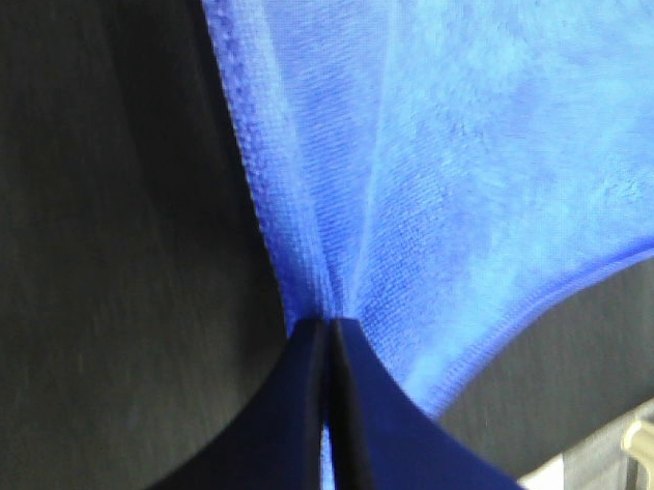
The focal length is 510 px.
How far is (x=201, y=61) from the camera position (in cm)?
13.1

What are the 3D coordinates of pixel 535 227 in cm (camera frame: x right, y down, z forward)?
(8.1, -0.7, 20.1)

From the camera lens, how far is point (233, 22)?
0.427 feet

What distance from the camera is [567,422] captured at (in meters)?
0.253

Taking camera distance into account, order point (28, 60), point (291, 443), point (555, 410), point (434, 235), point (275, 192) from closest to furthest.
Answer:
1. point (291, 443)
2. point (28, 60)
3. point (275, 192)
4. point (434, 235)
5. point (555, 410)

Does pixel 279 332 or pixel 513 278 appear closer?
pixel 279 332

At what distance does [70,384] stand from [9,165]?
58 mm

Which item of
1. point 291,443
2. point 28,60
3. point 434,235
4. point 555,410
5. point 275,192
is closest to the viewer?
point 291,443

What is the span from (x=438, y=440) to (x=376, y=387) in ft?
0.055

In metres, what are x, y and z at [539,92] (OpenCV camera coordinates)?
(0.077, -0.055, 0.186)

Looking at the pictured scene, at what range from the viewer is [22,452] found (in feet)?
0.437

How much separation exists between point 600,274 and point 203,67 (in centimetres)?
19.3

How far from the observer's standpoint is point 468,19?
162 millimetres

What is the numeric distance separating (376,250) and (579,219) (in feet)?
0.326

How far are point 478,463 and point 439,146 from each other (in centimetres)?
12.1

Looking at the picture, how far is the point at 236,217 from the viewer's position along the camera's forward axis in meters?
0.147

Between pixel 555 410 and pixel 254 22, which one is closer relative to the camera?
pixel 254 22

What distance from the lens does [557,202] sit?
20.3cm

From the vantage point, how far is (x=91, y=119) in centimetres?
12.2

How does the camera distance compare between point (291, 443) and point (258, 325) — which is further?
point (258, 325)

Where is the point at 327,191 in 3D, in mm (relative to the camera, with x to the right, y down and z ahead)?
(0, -16, 152)

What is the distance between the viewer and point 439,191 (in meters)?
0.174

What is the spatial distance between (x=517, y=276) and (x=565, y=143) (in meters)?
0.054
